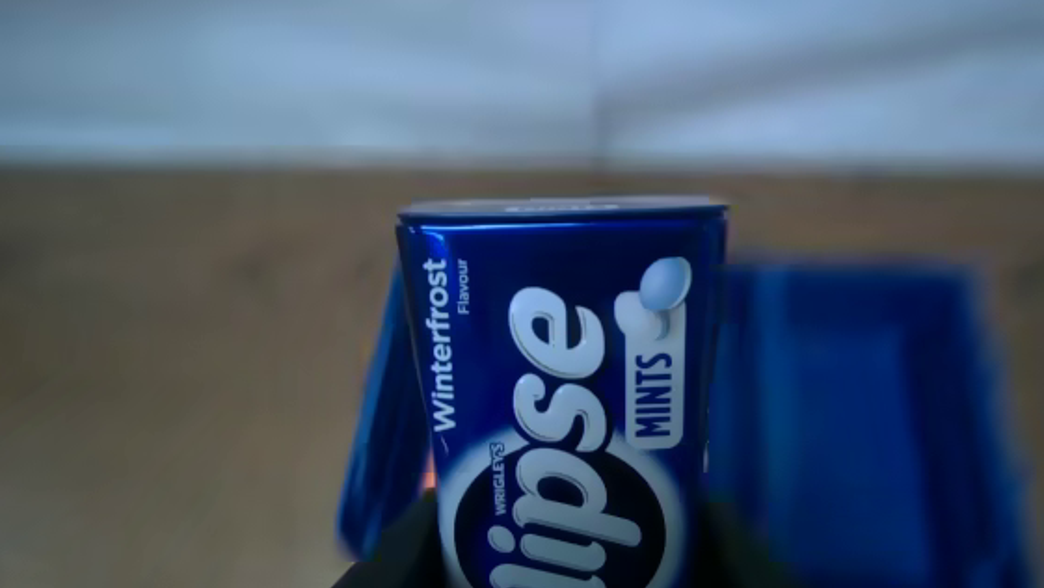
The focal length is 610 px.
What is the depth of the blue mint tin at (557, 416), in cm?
7.0
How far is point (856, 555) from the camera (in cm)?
31.9
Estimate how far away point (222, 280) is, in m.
0.427
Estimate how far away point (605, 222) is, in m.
0.067
